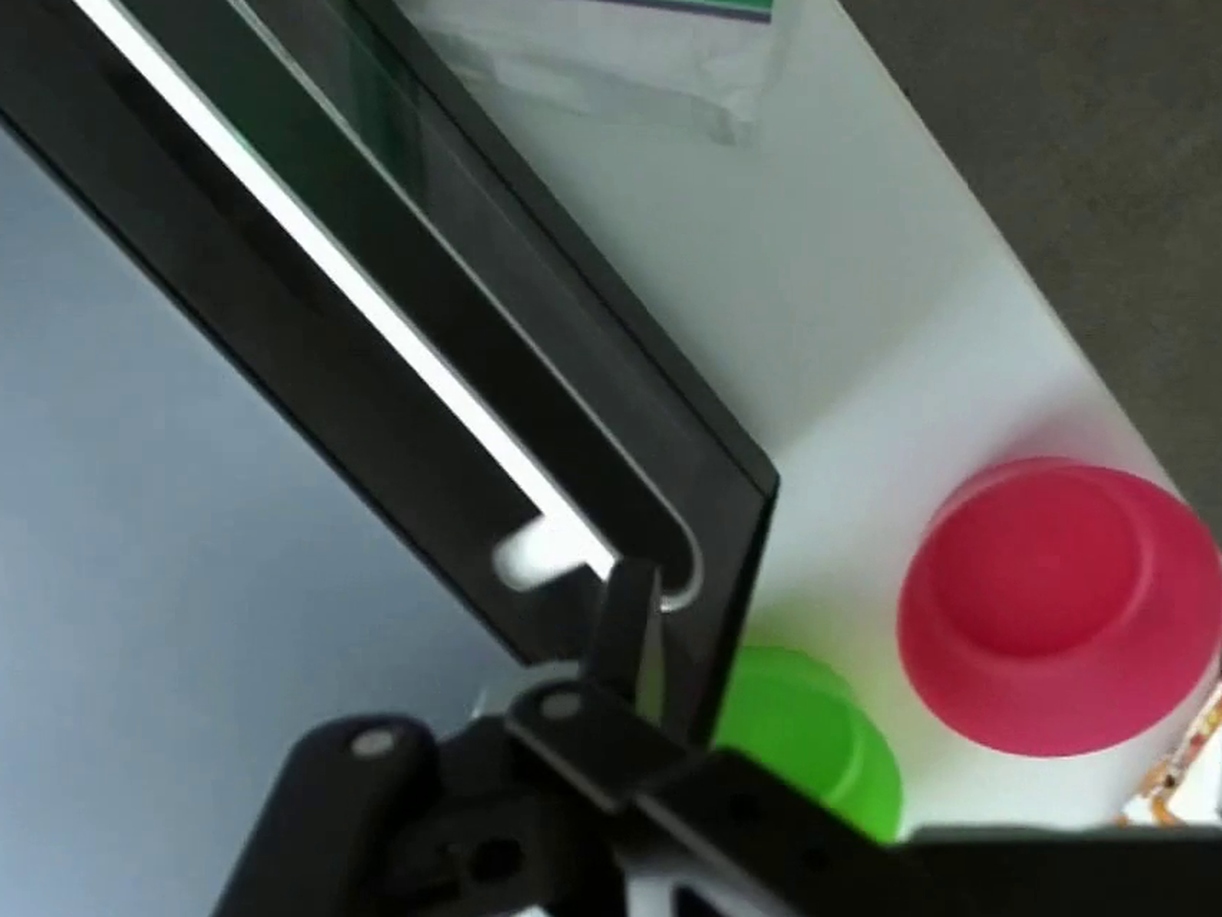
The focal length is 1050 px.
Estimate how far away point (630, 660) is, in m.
0.13
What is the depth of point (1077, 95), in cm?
104.8
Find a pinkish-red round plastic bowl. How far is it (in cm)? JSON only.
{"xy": [1054, 604], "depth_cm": 43.0}
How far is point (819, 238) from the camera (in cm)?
38.5
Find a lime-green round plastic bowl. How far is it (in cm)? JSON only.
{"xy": [825, 734], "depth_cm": 46.1}
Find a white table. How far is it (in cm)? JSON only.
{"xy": [855, 304], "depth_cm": 39.3}
